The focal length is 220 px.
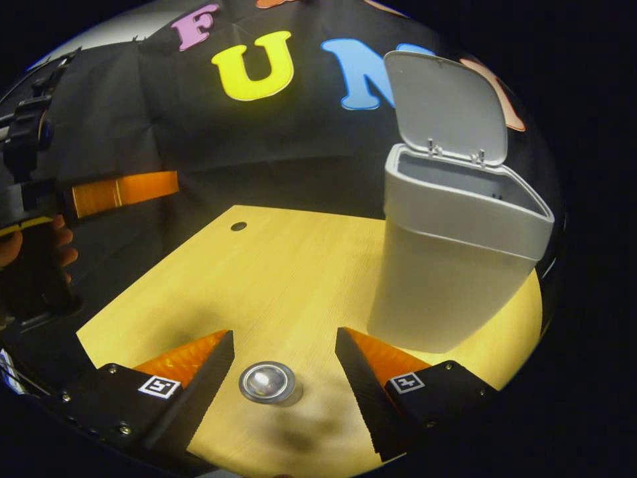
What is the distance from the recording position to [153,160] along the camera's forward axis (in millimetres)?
684

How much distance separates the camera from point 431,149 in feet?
0.920

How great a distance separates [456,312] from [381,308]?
0.346 feet

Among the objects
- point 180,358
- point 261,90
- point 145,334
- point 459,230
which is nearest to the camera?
point 180,358

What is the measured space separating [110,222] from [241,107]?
940mm

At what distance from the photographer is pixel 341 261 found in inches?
18.39

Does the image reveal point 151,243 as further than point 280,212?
Yes

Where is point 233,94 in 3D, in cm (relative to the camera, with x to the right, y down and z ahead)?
(-25.3, -54.4, 49.6)

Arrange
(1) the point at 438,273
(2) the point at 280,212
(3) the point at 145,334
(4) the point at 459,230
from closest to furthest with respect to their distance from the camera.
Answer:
(4) the point at 459,230
(1) the point at 438,273
(3) the point at 145,334
(2) the point at 280,212

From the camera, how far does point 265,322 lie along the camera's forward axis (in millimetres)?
336

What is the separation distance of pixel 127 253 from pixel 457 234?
136.5cm

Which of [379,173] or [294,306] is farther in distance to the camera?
[379,173]

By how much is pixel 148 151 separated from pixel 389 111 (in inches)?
38.38

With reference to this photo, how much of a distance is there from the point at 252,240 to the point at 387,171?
46.5 centimetres

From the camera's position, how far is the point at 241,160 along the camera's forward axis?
672 millimetres

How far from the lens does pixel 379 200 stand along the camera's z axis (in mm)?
670

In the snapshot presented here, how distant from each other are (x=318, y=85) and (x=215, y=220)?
0.623 m

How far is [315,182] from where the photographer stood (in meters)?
0.681

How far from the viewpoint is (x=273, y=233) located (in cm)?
58.8

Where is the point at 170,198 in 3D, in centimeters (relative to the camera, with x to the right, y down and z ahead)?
(-63.2, -20.6, 73.6)

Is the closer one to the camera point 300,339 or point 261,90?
point 300,339

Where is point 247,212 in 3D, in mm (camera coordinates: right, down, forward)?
(-251, -109, 724)

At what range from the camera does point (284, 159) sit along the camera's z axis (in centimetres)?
64.6
